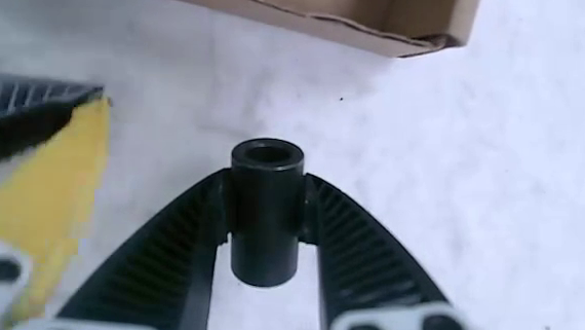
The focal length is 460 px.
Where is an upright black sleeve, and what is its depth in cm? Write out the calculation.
Pixel: (267, 221)
Opposite edges: (258, 286), (271, 139)
Size in the image = sqrt((271 - 258)^2 + (286 - 139)^2) = 148 px
Physical size ≈ 4.2 cm
Depth = focal length * physical size / size in the image = 460 * 4.2 / 148 = 13.1 cm
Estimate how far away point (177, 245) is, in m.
0.10
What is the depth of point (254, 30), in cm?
15.3
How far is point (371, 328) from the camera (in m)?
0.08
